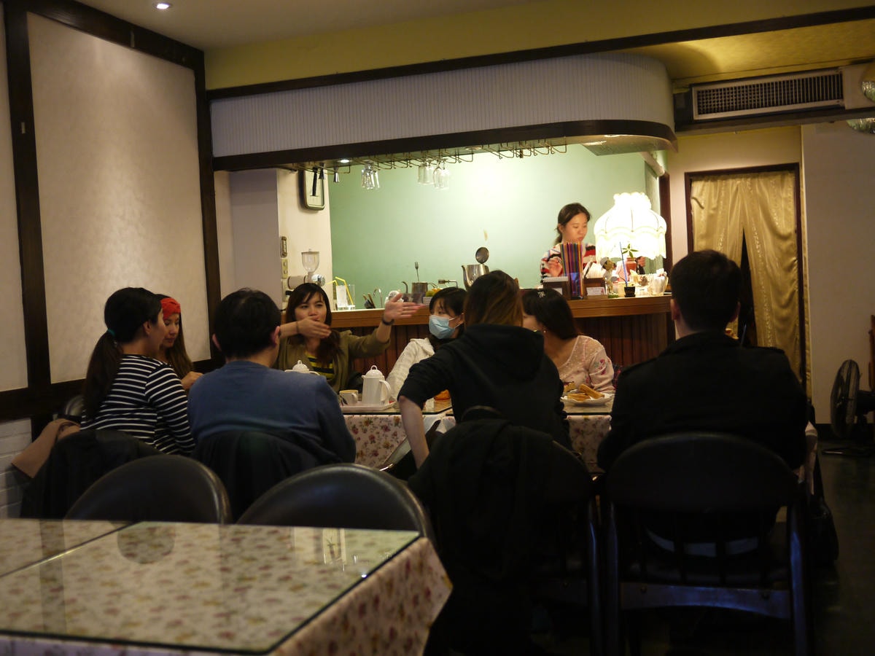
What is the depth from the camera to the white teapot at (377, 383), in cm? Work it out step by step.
Edge pixels: (374, 365), (374, 405)
Physical size parallel to the image plane ≈ 17.2 cm
Apparent size = 405 − 365 = 40 px
Focal length ≈ 1010 px
Distance = focal length × physical size / apparent size = 1010 × 17.2 / 40 = 434.3 cm
